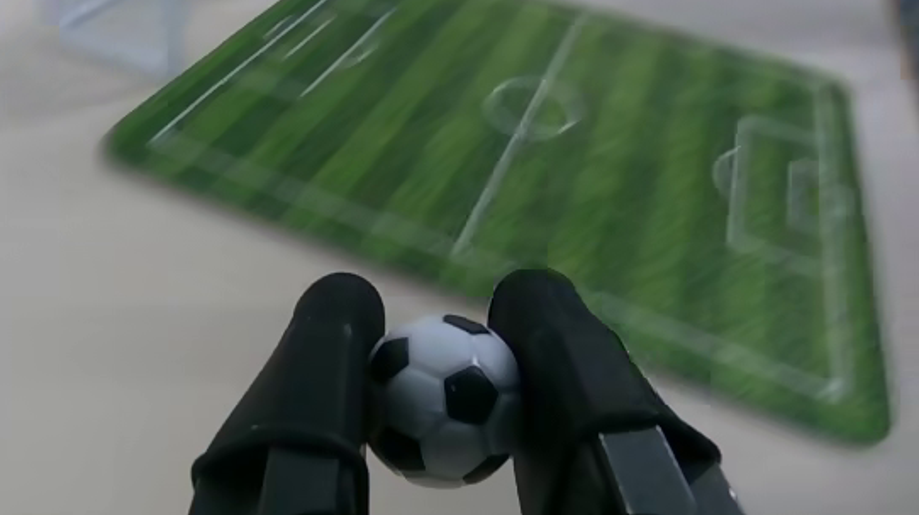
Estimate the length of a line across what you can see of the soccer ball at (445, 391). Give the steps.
Real size ~ 2.1 cm
Opposite edges: (445, 317), (445, 487)
Apparent size = 487 - 317 = 170 px
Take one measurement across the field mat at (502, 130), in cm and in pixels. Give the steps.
Real size ~ 23.9 cm
Opposite edges: (240, 30), (872, 272)
Apparent size = sqrt((872 - 240)**2 + (272 - 30)**2) = 677 px
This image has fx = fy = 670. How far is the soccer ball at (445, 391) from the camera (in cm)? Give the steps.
Depth = focal length * real size / apparent size = 670 * 2.1 / 170 = 8.3 cm
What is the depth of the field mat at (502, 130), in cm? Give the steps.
Depth = focal length * real size / apparent size = 670 * 23.9 / 677 = 23.7 cm
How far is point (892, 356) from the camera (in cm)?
17.7
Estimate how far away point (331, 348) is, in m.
0.08
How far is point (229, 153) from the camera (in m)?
0.22
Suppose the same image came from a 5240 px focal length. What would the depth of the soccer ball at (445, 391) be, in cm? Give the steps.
Depth = focal length * real size / apparent size = 5240 * 2.1 / 170 = 64.7 cm
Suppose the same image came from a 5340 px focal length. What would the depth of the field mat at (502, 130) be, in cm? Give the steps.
Depth = focal length * real size / apparent size = 5340 * 23.9 / 677 = 188.5 cm
